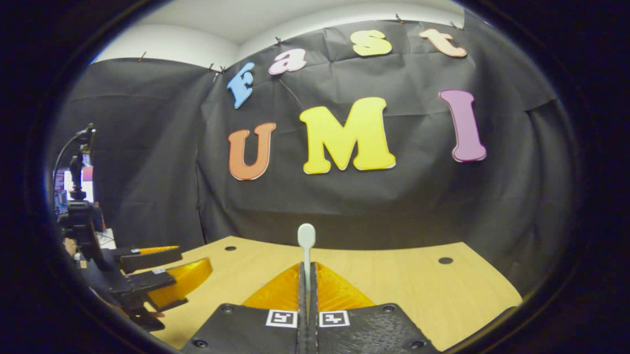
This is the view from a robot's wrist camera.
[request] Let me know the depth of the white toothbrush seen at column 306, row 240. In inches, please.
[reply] Approx. 5.4 inches.
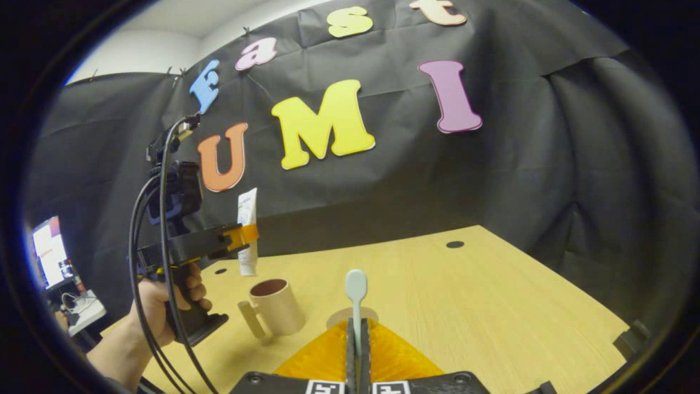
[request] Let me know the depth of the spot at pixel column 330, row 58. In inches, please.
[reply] Approx. 29.7 inches.
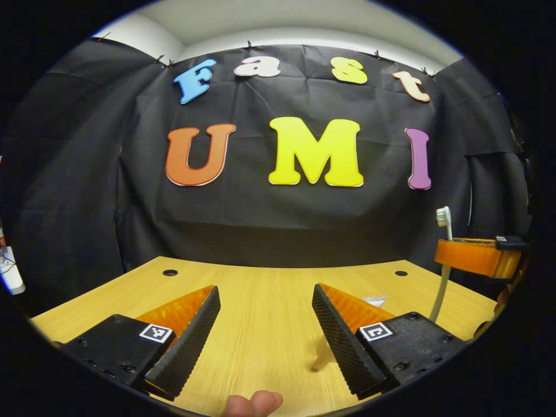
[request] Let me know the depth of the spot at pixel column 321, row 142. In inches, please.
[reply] Approx. 25.3 inches.
